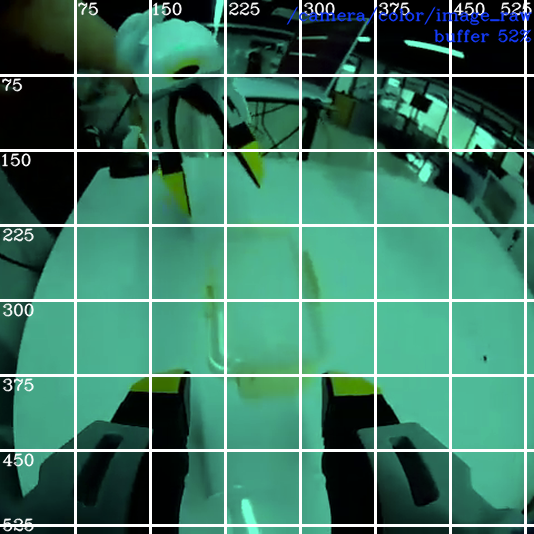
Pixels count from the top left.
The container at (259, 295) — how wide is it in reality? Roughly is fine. 5in
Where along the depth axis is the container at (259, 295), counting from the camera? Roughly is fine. 9in
